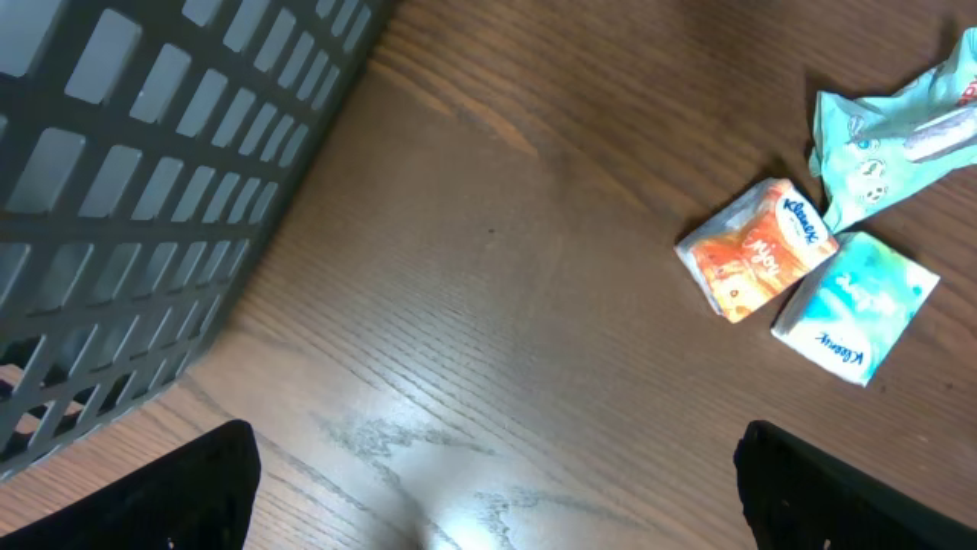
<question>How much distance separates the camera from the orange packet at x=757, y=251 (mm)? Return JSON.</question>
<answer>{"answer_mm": 271}</answer>
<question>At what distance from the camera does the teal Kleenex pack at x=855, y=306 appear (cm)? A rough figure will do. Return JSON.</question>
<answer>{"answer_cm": 27}</answer>
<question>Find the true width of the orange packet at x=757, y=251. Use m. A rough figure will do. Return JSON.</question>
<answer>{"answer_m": 0.07}</answer>
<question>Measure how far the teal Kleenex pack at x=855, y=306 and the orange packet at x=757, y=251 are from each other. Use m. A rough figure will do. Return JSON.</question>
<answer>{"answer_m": 0.06}</answer>
